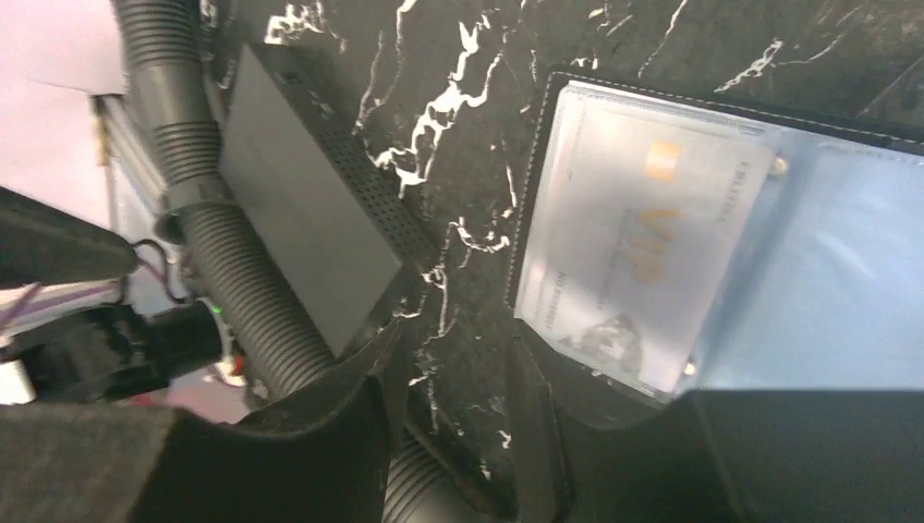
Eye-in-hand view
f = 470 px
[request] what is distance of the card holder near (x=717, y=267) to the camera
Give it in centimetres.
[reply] I'd estimate 14.3cm.
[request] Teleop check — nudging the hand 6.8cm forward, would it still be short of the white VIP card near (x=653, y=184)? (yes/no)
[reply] no
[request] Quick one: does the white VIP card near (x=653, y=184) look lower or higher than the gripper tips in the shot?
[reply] The white VIP card near (x=653, y=184) is higher in the shot.
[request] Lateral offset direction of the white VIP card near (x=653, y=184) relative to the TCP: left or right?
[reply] Right, that's it.
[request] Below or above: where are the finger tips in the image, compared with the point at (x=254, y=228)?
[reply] In the image, the finger tips are below the point at (x=254, y=228).
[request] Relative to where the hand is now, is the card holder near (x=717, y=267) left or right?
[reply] The answer is right.
